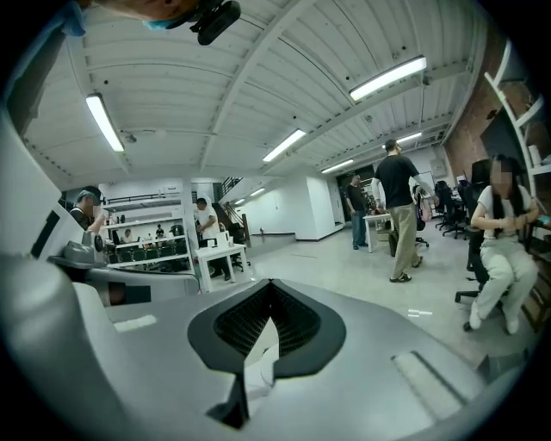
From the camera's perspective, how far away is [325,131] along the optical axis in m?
2.33

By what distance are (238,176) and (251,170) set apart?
54.1 centimetres

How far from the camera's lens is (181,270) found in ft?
8.77

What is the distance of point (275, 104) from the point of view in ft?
5.62

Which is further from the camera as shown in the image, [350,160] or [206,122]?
[350,160]

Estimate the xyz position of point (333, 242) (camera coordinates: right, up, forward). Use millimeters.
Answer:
(1787, -760, 3711)

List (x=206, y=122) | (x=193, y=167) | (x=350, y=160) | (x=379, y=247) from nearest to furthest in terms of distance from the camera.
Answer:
(x=206, y=122) → (x=379, y=247) → (x=193, y=167) → (x=350, y=160)

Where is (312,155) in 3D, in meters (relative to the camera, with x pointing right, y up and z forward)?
(1.221, 1.965, 3.832)

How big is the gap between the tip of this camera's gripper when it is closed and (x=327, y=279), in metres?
2.01

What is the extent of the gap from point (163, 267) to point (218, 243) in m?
2.20

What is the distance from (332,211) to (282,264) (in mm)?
3595

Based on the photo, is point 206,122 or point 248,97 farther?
point 206,122

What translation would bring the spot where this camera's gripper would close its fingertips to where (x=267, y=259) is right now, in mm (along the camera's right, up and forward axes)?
(-181, -1061, 3227)

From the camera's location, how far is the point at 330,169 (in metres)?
4.07

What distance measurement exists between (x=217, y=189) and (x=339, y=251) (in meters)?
6.09

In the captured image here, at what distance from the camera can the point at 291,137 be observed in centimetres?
210.3

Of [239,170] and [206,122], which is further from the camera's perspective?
[239,170]

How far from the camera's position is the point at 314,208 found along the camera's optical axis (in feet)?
14.61

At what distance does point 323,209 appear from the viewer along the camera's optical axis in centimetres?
473.7

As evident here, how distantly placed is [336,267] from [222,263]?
6.860ft

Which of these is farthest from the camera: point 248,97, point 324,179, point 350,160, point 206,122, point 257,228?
point 257,228

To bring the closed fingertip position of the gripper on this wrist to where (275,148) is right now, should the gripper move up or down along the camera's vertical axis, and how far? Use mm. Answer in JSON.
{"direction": "up", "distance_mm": 1440}

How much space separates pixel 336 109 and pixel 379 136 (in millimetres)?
2067

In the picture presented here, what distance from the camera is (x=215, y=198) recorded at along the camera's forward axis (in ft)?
20.75

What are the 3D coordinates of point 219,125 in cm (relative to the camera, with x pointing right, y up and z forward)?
(-87.1, 145.1, 171.8)

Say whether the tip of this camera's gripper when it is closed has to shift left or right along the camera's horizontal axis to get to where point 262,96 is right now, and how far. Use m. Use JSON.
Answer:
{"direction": "left", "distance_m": 0.174}

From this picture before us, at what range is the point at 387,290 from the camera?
1066 millimetres
